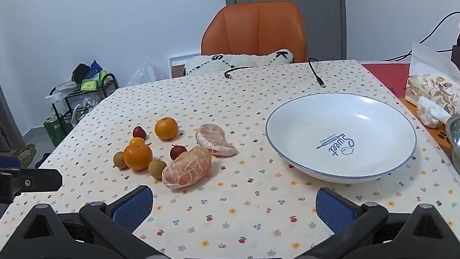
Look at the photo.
How far off is the small orange fruit at (166, 128) from whoever took this picture (millimeters)? Tell me briefly. Maybe 410 mm.
What's the grasp width for the small orange fruit at (166, 128) (millimeters)? Tell me briefly. 41 mm, roughly.
I want to know how far the white bowl is from the camera. (Unit: millimeters) Tell me briefly. 348 mm or so.
How far are the white bowl at (340, 138) and the small orange fruit at (166, 128) from each other (millimeters)? Tell me briefly. 273 mm or so.
